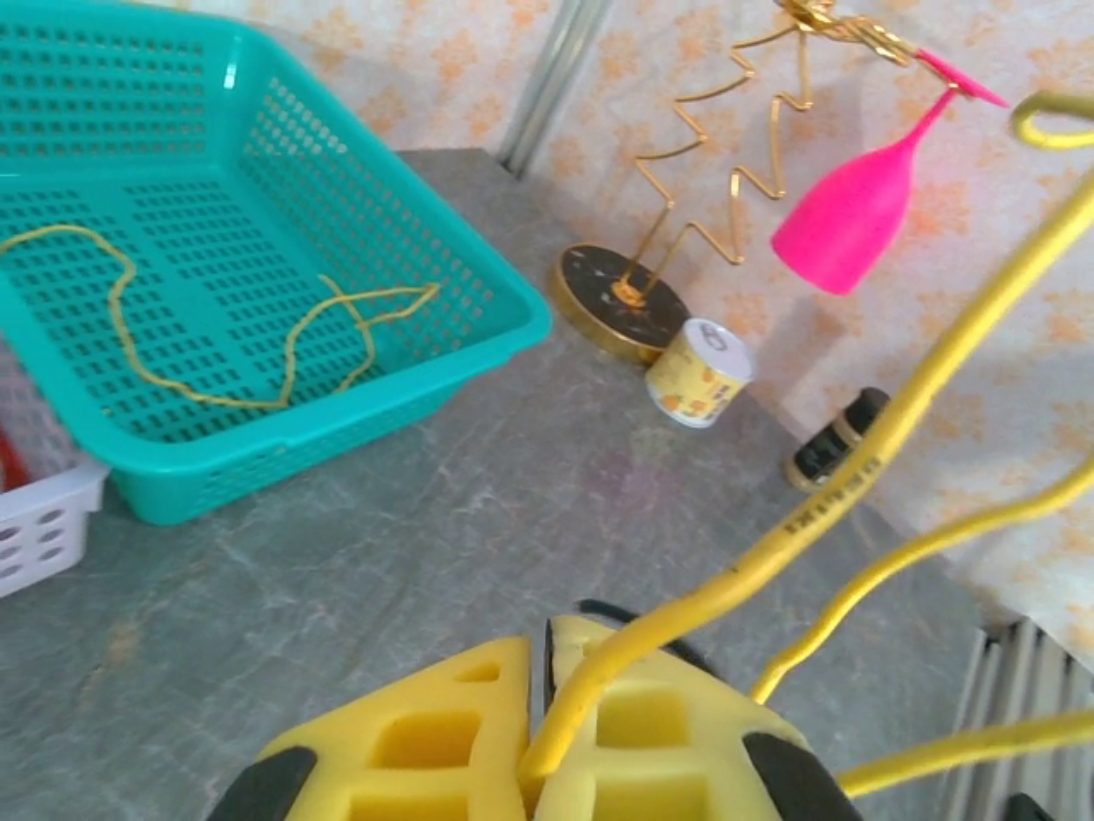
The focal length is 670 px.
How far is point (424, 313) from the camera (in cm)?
45.2
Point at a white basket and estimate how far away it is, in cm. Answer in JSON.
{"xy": [43, 513], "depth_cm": 25.1}
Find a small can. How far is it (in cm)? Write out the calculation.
Pixel: (705, 366)
Endpoints: (669, 414), (731, 334)
Span in the image = √((731 − 669)² + (414 − 334)²) = 101 px
Real span ≈ 9.1 cm
Distance from the camera = focal length × real span ÷ span in the image = 670 × 9.1 ÷ 101 = 60.4 cm
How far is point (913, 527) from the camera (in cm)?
66.4
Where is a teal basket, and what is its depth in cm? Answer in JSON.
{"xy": [168, 132], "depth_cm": 49.0}
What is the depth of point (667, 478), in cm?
52.7
